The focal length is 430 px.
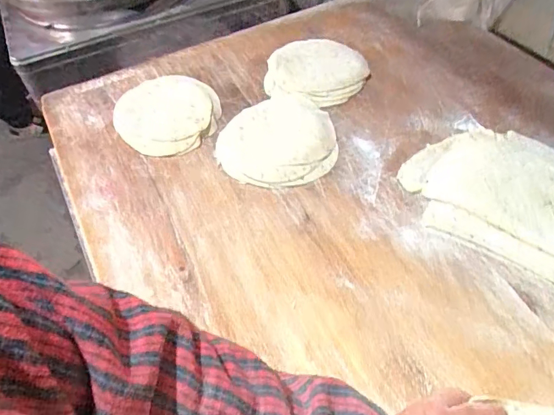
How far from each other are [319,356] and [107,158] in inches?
17.14

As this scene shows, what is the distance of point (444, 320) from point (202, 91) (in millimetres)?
508

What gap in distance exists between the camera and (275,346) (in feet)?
1.57

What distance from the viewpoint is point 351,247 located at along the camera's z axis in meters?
0.55

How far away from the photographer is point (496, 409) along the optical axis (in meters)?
0.40

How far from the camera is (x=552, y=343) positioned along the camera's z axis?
460mm

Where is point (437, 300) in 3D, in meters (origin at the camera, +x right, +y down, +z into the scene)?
(0.183, 0.106, 0.497)

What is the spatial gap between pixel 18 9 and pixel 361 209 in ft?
4.09

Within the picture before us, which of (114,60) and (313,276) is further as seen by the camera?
(114,60)

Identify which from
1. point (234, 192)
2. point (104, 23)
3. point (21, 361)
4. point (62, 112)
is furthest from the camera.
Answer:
point (104, 23)

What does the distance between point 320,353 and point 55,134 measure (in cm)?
56.2

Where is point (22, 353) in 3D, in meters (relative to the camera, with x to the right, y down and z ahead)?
(-0.122, 0.070, 0.208)

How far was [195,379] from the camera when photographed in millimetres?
293

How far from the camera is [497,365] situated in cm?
45.0

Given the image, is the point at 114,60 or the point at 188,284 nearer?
the point at 188,284

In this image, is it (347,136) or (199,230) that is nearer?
(199,230)

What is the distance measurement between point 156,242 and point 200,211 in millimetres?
73

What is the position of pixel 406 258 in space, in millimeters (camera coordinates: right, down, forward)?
(160, 63, 535)

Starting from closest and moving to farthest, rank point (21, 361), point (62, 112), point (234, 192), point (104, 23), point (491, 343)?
point (21, 361) < point (491, 343) < point (234, 192) < point (62, 112) < point (104, 23)

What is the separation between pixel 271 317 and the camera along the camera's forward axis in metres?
0.50

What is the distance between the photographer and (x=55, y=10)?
4.047ft

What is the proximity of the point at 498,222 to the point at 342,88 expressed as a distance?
1.060 feet

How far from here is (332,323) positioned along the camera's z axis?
0.49 m
